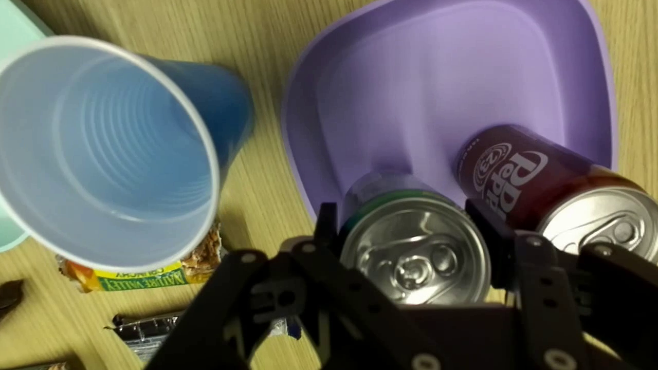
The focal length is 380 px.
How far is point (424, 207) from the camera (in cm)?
14.3
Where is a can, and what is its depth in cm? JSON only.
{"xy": [414, 247], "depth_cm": 14.4}
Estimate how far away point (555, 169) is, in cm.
17.0
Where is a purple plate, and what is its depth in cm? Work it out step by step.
Pixel: (425, 70)
Endpoints: (282, 115), (612, 84)
Span in pixels = sqrt((612 - 282)^2 + (115 - 84)^2) = 331 px
Actual span ≈ 18.9 cm
Distance from the camera = focal length * actual span / span in pixels = 380 * 18.9 / 331 = 21.7 cm
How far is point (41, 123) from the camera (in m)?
0.156
